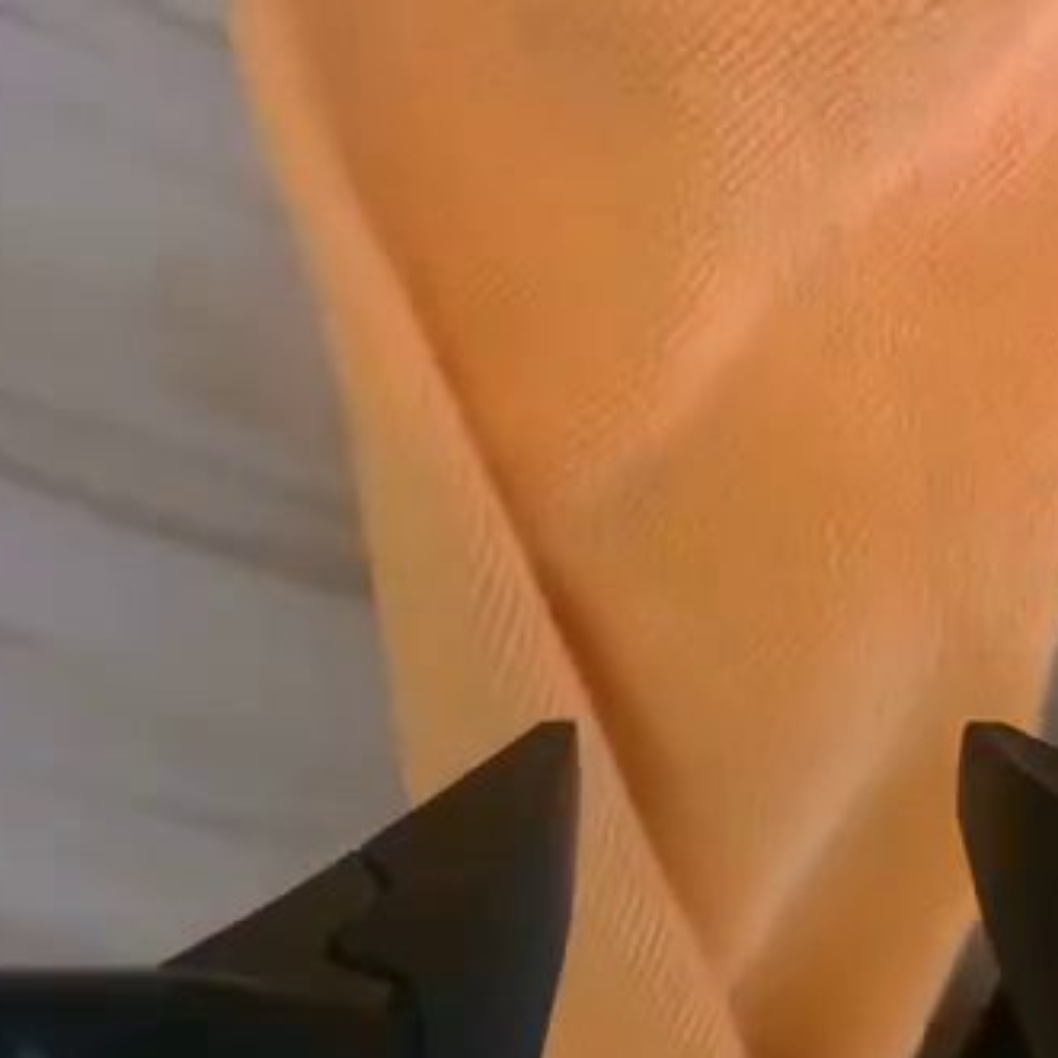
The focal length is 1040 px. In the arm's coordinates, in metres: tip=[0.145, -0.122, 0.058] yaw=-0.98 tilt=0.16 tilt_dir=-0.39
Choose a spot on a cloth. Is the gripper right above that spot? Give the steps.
Cloth: at (733, 417)
Going straight down, the gripper lands at: (687, 594)
Error right in the picture ≈ 0.008 m
Error up in the picture ≈ 0.028 m
Picture right, in the arm's axes = (cos(yaw), sin(yaw)) = (cos(-0.98), sin(-0.98)) = (0.557, -0.830)
Picture up, in the arm's axes = (-sin(yaw), cos(yaw)) = (0.830, 0.557)
Move = error right × picture right + error up × picture up = 0.008 × (0.557, -0.830) + 0.028 × (0.830, 0.557) = (0.028, 0.009) m
New position = tip + move = (0.145, -0.122) + (0.028, 0.009) = (0.173, -0.113) m
Length of the move = √(0.028² + 0.009²) = 0.029 m
Lined up (within 0.02 m)? 0.029 ≥ 0.02, so no
